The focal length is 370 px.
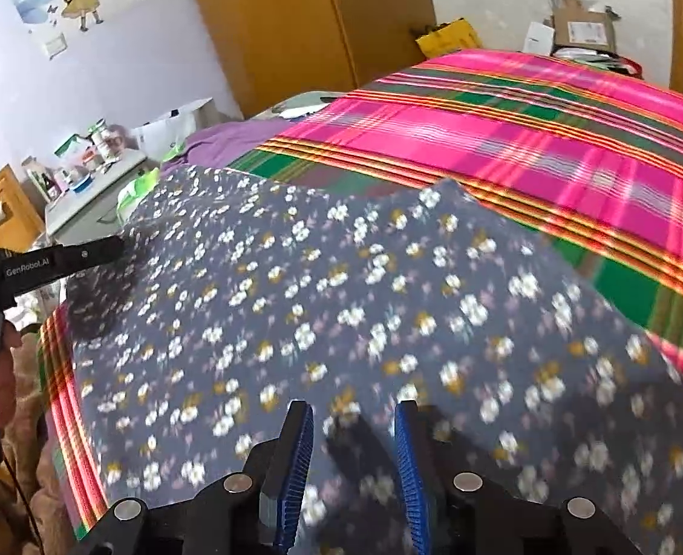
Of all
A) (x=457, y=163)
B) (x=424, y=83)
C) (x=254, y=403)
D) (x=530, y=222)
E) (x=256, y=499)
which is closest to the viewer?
(x=256, y=499)

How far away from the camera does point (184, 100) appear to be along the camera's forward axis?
1.49m

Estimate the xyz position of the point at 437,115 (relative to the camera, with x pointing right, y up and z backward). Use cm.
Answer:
(9.0, 15.7, -32.6)

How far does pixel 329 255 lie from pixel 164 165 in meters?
0.58

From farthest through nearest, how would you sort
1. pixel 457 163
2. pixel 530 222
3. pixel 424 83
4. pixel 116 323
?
1. pixel 424 83
2. pixel 457 163
3. pixel 116 323
4. pixel 530 222

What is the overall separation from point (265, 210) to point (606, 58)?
121.2cm

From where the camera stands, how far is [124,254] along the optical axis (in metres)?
0.28

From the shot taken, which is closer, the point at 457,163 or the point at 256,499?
the point at 256,499

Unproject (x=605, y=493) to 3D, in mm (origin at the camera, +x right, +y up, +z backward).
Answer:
(86, -68, -82)

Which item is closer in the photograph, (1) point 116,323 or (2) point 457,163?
(1) point 116,323

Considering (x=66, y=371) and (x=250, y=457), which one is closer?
(x=250, y=457)

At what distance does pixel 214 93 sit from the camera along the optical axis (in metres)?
1.59

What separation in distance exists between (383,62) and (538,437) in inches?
53.47

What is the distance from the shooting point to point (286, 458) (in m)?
0.08

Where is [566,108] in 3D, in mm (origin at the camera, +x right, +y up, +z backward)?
(223, 178, -299)

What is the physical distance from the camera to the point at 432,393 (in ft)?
0.42

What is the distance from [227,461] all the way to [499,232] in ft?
0.52

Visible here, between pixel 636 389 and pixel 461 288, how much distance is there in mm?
85

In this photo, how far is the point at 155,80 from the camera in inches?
53.06

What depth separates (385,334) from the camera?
0.504ft

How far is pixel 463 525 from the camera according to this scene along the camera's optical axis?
62 millimetres

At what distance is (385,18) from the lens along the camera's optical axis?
1090 millimetres

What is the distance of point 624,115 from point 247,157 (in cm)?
39.4
